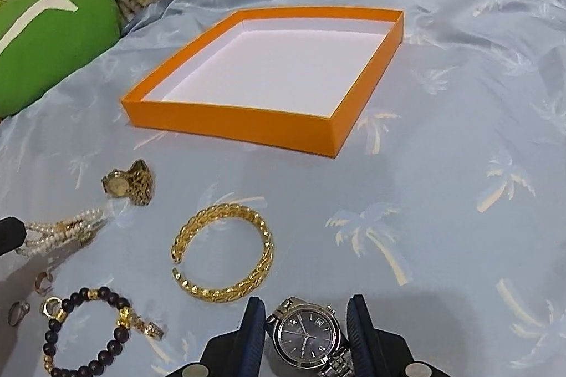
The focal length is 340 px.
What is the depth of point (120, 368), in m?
0.15
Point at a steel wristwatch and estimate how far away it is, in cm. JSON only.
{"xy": [306, 335], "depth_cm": 11.9}
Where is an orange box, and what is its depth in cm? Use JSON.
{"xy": [287, 77], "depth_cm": 29.1}
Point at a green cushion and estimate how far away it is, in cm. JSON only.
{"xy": [60, 24], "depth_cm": 41.7}
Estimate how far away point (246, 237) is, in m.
0.19
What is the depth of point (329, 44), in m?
0.32
